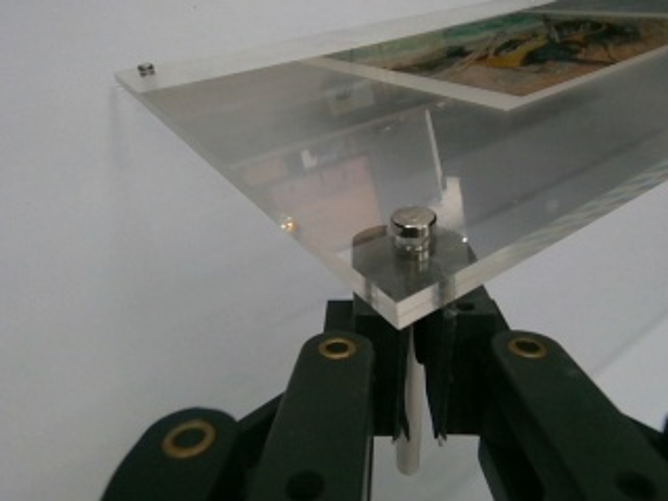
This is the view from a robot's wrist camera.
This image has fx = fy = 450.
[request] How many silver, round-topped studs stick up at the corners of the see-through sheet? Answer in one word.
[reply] Two
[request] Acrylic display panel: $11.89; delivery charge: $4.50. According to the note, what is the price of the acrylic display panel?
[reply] $11.89
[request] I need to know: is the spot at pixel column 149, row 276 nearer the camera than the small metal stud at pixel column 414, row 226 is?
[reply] nope
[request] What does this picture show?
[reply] A black gripper is at the corner of a clear panel that has shiny metal studs and colourful artwork, against a pale background.
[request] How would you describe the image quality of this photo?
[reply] Slightly soft and grainy
